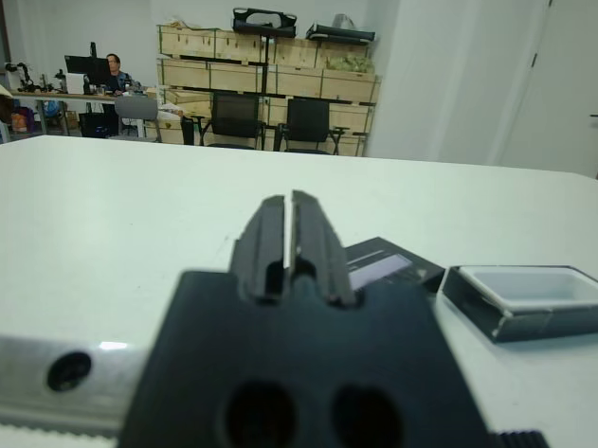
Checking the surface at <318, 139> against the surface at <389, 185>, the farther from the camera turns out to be the surface at <318, 139>.
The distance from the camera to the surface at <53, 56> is 3.0 m.
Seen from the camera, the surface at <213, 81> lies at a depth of 2.9 m.
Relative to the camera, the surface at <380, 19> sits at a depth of 2.9 m.
